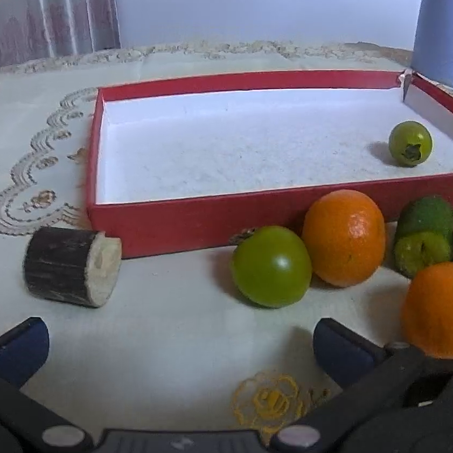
Looking at the picture, what's the actual width of the green tomato at (272, 267) (millimeters)? Number only.
33
Can you tell me which is farther away, the green tomato at (272, 267) or the red tray?
red tray
